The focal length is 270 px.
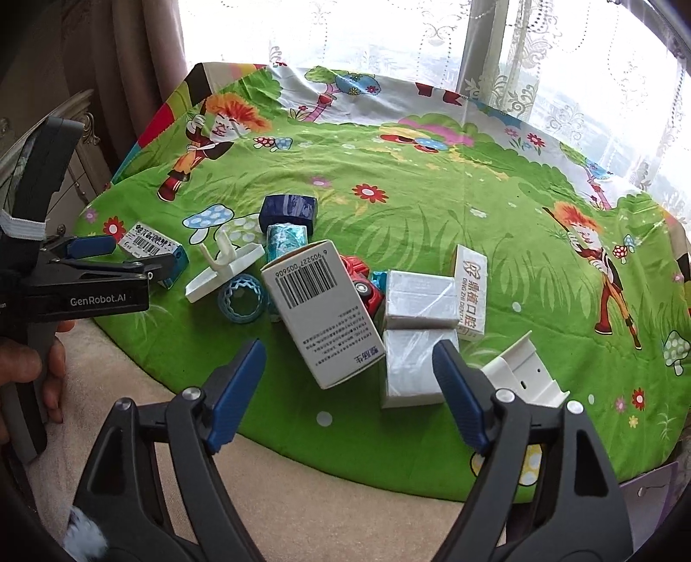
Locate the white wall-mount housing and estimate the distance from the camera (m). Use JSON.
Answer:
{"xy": [523, 374], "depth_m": 0.157}

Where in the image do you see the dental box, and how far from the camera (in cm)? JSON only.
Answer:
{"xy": [472, 294], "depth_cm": 18.4}

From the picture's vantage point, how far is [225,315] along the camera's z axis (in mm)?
170

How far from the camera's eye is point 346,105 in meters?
0.45

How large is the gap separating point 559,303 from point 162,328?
354 millimetres

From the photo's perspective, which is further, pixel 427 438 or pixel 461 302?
pixel 461 302

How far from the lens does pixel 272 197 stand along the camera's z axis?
0.751 feet

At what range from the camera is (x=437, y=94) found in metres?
0.45

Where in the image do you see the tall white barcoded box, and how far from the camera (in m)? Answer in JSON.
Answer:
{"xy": [322, 314], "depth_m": 0.128}

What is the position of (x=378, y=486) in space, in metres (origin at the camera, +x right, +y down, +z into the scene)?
(0.017, 0.127, 0.115)

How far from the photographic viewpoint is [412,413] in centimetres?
14.5

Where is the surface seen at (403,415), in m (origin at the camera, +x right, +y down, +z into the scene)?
(0.033, 0.090, 0.144)

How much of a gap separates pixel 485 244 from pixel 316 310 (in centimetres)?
19.6

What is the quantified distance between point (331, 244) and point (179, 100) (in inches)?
14.36

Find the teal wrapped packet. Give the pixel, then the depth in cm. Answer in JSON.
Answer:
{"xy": [287, 236], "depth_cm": 19.3}

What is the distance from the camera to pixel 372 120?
44.4cm

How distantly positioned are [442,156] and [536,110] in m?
0.32

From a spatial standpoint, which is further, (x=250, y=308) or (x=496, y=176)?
(x=496, y=176)

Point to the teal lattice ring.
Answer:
(241,303)

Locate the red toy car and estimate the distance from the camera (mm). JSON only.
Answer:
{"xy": [367, 288], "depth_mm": 159}

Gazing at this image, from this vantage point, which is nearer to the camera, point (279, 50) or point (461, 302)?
point (461, 302)

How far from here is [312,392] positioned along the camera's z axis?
15.1 cm

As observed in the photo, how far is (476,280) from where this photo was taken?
0.630ft
